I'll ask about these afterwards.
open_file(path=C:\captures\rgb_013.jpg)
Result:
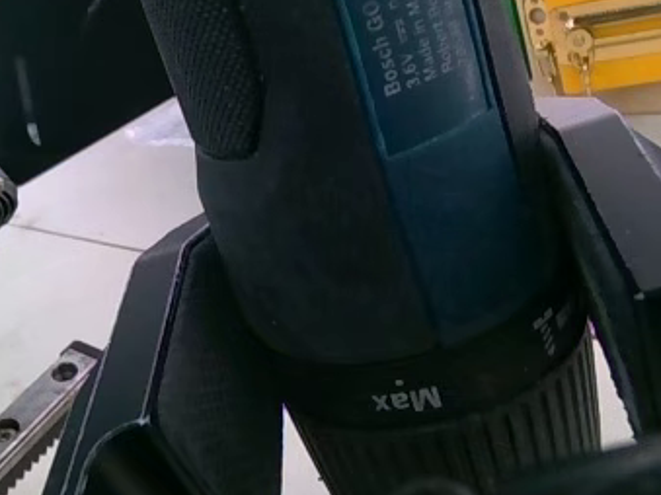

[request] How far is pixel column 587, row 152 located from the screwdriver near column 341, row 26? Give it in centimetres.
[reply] 2.8
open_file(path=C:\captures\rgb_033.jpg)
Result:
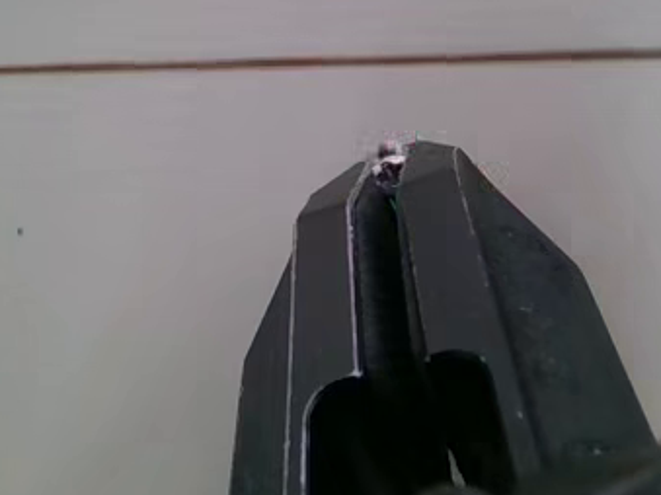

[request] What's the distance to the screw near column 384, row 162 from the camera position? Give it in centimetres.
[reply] 9.9
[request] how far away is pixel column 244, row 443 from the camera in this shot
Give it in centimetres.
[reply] 6.8
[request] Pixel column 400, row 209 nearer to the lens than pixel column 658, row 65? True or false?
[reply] true
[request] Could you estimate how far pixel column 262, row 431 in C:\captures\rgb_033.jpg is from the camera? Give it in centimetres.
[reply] 6.8
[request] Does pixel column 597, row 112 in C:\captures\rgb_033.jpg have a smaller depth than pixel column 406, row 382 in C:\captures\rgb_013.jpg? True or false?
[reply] false
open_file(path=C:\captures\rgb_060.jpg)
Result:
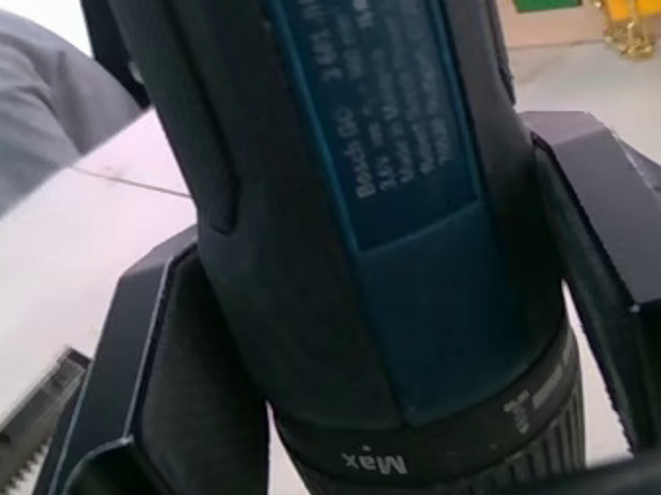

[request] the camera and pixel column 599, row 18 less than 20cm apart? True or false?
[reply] false
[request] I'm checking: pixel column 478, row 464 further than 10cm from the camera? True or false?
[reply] false
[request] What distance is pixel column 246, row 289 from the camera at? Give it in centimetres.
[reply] 7.3
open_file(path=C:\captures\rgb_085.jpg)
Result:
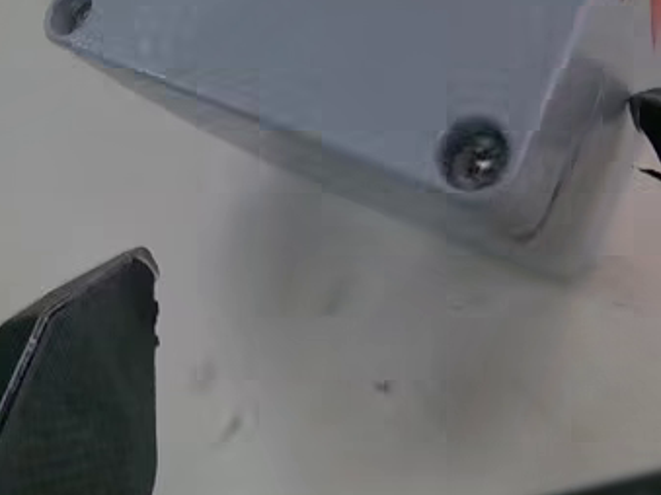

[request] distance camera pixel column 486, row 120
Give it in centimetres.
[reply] 7.2
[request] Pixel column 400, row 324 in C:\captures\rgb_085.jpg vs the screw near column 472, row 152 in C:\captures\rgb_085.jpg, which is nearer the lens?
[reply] screw near column 472, row 152 in C:\captures\rgb_085.jpg
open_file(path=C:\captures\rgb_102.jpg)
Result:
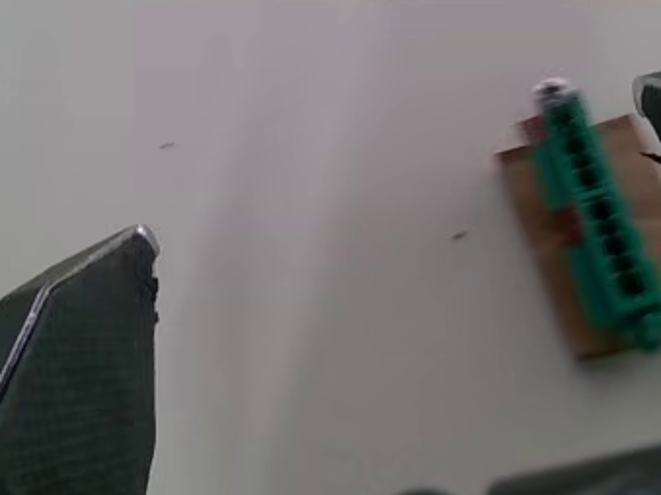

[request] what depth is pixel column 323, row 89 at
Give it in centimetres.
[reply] 16.9
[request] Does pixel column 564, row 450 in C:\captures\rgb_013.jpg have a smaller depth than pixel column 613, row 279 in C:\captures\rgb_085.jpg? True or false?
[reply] true
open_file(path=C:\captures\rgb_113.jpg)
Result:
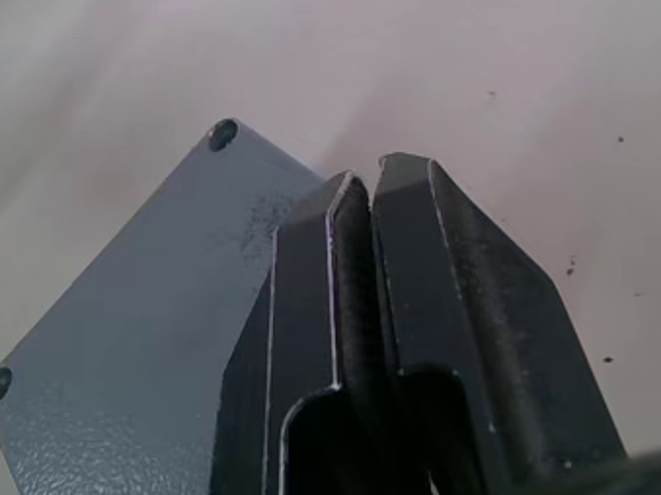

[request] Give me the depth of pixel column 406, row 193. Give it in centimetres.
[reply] 8.0
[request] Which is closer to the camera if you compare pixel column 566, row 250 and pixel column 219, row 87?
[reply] pixel column 566, row 250
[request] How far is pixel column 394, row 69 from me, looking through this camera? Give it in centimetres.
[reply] 19.5
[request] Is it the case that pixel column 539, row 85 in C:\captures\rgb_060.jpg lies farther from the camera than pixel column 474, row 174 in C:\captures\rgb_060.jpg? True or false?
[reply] true
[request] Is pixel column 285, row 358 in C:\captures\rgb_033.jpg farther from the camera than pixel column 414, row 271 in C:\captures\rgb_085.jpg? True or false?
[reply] false
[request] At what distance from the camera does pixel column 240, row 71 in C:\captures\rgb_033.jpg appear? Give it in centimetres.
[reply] 14.8
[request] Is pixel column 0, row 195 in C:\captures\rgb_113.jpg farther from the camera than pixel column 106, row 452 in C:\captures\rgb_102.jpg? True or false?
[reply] true
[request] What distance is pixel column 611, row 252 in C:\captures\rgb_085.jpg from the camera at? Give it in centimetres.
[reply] 11.8
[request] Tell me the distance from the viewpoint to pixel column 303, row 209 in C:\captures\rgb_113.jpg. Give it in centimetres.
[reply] 9.0
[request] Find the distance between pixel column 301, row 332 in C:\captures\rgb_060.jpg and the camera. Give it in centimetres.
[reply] 7.3
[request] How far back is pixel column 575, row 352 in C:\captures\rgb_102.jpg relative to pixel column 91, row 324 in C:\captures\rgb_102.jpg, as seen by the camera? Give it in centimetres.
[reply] 3.9
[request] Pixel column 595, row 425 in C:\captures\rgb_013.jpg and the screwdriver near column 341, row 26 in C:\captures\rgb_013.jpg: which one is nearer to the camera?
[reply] screwdriver near column 341, row 26 in C:\captures\rgb_013.jpg
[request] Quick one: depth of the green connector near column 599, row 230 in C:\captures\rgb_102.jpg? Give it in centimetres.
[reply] 12.5
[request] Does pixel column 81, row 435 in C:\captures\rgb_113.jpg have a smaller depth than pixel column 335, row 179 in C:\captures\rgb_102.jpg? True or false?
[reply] true
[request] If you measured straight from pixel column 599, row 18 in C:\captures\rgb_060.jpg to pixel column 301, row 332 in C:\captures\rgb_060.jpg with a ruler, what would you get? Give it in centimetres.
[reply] 41.4
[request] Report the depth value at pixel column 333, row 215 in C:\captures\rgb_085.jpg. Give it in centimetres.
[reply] 13.7
